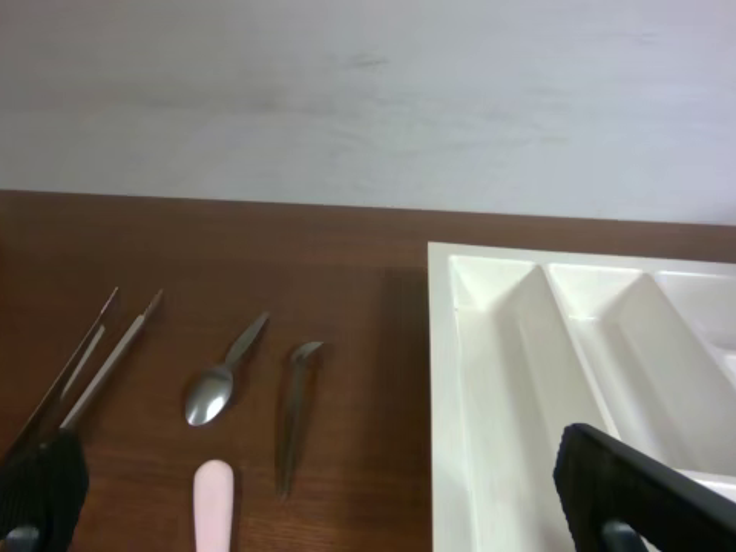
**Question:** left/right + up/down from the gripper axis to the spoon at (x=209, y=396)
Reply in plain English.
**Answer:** The alignment correction needed for the spoon at (x=209, y=396) in gripper coordinates is 7.7 centimetres left and 14.7 centimetres down.

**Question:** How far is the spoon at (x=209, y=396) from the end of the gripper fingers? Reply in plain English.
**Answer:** The straight-line distance between the gripper tips and the spoon at (x=209, y=396) is 25.5 centimetres.

